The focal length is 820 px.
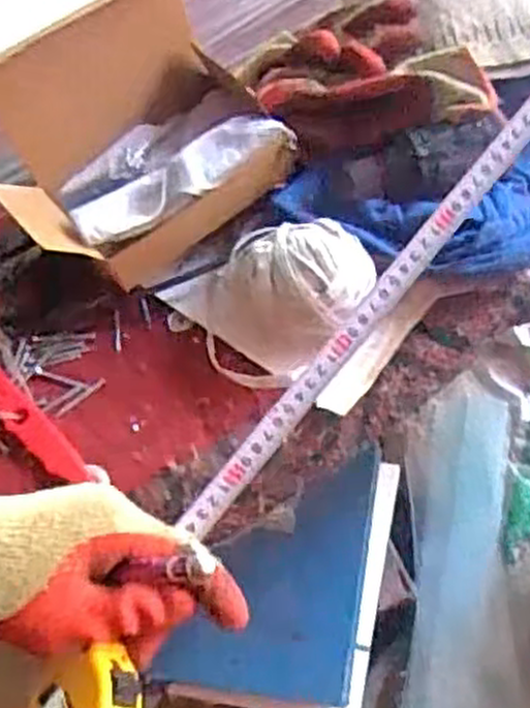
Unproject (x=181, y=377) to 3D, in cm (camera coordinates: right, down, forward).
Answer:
(-6.8, 1.9, 69.9)

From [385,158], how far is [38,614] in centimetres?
42.7

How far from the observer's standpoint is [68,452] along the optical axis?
0.676 metres

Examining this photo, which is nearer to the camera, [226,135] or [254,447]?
[254,447]

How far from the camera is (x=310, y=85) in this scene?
70.4cm

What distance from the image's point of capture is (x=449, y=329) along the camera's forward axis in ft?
2.254

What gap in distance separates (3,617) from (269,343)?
0.287 metres

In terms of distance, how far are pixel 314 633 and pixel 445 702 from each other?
30.6 centimetres

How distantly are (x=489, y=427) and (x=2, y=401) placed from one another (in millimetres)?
847

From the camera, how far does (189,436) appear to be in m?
0.678

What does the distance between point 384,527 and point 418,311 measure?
0.557 m

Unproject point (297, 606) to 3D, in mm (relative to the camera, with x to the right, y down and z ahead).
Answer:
(45, 327, 1080)

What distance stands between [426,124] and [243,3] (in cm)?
34.6

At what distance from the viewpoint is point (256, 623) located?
1085 mm

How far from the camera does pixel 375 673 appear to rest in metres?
1.168

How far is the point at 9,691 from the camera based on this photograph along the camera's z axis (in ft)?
5.067

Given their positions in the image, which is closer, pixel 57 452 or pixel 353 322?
pixel 353 322

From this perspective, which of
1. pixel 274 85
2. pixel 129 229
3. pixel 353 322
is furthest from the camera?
pixel 274 85

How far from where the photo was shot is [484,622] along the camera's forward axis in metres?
1.266

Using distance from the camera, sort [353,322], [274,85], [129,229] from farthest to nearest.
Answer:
[274,85] > [129,229] > [353,322]

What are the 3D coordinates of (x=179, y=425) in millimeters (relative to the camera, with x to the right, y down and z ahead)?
(-68, 57, 684)

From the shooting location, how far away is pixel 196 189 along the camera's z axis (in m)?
0.659

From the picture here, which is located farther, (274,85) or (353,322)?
(274,85)
